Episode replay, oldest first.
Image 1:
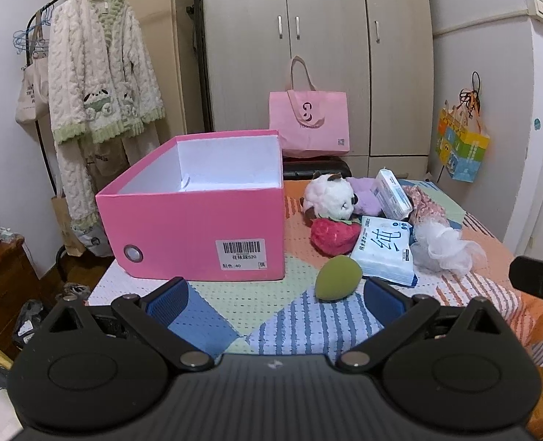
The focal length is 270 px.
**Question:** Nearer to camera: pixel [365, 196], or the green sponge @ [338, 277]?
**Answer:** the green sponge @ [338, 277]

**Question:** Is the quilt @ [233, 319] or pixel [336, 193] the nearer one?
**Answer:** the quilt @ [233, 319]

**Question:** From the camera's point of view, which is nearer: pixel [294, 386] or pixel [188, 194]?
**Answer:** pixel [294, 386]

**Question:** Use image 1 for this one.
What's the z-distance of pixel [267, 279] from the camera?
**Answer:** 0.30m

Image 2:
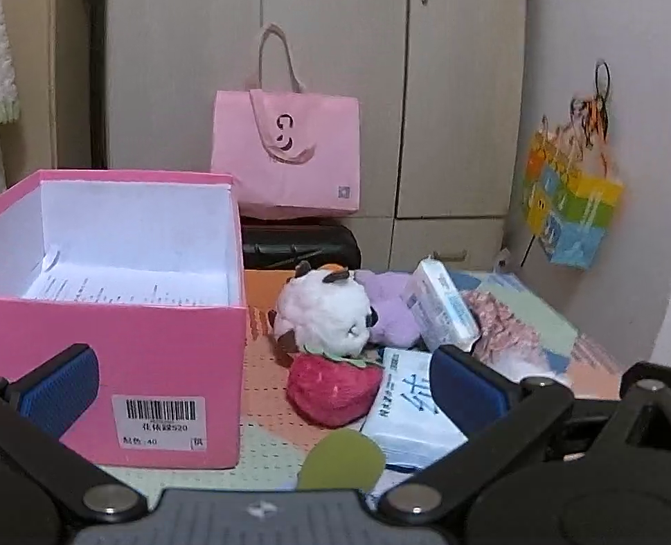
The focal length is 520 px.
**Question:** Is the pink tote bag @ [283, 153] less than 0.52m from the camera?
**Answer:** no

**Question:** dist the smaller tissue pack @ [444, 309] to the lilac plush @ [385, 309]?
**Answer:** 0.05m

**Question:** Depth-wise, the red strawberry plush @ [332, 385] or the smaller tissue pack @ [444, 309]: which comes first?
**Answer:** the red strawberry plush

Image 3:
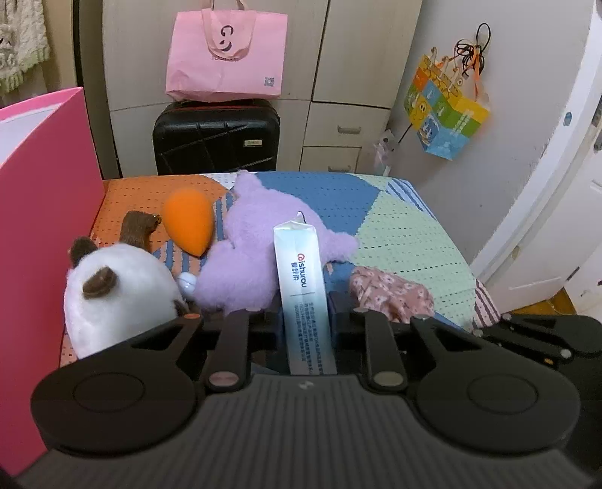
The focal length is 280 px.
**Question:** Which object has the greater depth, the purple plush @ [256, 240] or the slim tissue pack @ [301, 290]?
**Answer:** the purple plush

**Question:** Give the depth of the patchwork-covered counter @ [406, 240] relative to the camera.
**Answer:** 0.25m

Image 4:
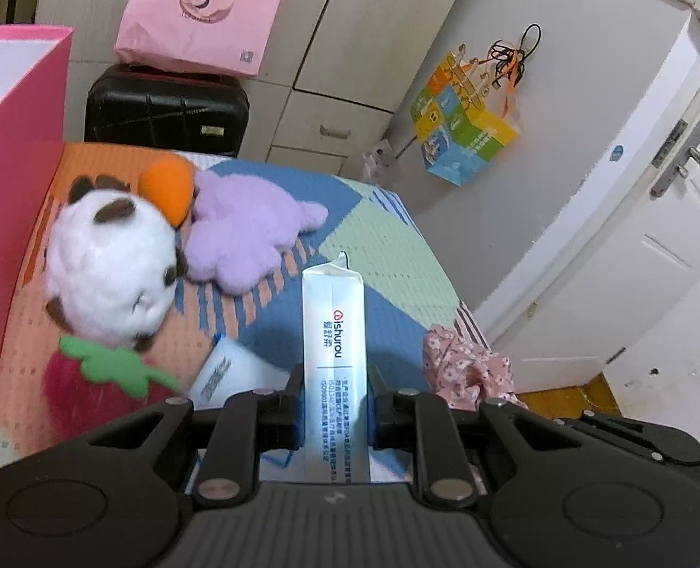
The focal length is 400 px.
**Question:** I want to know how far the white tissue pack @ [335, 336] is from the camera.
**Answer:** 0.13m

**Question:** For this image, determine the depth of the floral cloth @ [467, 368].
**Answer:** 0.17m

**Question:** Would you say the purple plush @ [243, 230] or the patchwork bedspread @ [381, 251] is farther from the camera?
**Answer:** the patchwork bedspread

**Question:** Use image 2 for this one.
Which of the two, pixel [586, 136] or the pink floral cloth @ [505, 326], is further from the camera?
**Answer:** pixel [586, 136]

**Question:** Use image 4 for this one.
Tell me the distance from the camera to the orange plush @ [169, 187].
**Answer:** 0.24m

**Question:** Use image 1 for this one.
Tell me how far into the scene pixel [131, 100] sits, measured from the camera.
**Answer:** 0.98m

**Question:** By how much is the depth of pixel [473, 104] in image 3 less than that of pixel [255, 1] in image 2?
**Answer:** 0.48m

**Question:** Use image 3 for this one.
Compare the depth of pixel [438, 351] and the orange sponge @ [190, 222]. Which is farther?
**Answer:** the orange sponge @ [190, 222]

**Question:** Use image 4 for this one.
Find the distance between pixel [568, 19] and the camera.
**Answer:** 0.61m

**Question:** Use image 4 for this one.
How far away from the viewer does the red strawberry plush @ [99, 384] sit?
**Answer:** 0.13m

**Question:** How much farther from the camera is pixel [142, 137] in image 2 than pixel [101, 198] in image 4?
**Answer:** 0.93m

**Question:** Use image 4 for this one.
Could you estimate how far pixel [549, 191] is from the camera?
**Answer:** 0.69m

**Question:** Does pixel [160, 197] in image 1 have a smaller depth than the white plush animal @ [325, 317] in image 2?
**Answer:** yes

